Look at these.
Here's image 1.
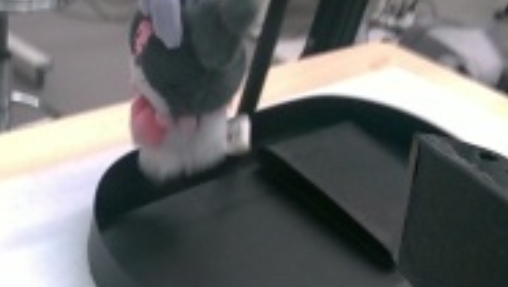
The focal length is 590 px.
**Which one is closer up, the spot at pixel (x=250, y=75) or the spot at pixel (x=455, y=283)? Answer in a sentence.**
Of the spot at pixel (x=250, y=75) and the spot at pixel (x=455, y=283), the camera is closer to the spot at pixel (x=455, y=283).

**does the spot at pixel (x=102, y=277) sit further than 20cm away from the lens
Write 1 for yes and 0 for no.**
1

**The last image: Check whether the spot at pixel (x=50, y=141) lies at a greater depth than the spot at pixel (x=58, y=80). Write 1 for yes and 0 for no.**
0

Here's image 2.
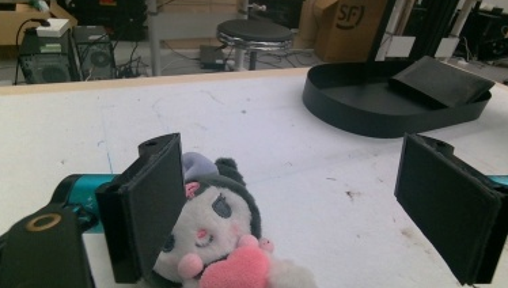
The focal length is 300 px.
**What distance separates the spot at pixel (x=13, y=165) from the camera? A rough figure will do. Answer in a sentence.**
The depth of the spot at pixel (x=13, y=165) is 22cm.

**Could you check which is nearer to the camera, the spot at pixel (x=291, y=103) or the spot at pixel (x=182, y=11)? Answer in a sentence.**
When the spot at pixel (x=291, y=103) and the spot at pixel (x=182, y=11) are compared by distance to the camera, the closer is the spot at pixel (x=291, y=103).

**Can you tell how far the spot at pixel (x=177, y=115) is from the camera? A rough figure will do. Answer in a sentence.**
In this image, the depth of the spot at pixel (x=177, y=115) is roughly 31cm.

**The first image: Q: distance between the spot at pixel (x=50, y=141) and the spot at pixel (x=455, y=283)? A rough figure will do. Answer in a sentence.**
distance from the spot at pixel (x=50, y=141) to the spot at pixel (x=455, y=283) is roughly 35cm

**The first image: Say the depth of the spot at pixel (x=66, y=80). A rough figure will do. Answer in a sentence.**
The distance from the camera to the spot at pixel (x=66, y=80) is 176cm.

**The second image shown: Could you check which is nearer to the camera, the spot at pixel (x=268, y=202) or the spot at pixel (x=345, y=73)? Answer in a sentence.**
Out of the spot at pixel (x=268, y=202) and the spot at pixel (x=345, y=73), closest to the camera is the spot at pixel (x=268, y=202).

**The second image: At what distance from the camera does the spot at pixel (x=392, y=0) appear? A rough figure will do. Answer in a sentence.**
The spot at pixel (x=392, y=0) appears at a camera distance of 41cm.

